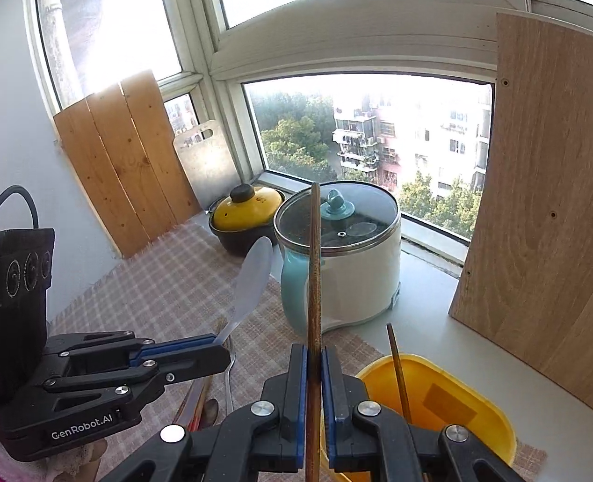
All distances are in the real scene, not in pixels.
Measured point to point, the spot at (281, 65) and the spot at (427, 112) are 284 millimeters apart.
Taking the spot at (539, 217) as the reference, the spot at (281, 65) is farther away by 258 millimeters.
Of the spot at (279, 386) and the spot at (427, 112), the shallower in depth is the spot at (279, 386).
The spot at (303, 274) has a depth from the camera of 316 millimeters.
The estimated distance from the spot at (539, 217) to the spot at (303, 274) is 274 millimeters.
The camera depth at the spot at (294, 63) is 461 millimeters.
